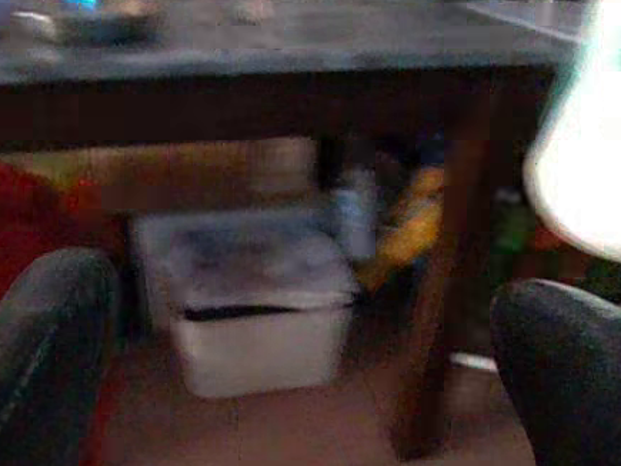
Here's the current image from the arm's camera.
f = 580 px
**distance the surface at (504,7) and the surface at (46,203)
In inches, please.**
29.4 in

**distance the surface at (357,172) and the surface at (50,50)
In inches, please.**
28.1 in

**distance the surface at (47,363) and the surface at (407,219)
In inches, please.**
41.9 in

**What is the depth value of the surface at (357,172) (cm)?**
113.5 cm

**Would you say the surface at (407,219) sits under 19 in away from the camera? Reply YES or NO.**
NO

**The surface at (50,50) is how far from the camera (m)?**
0.498 m

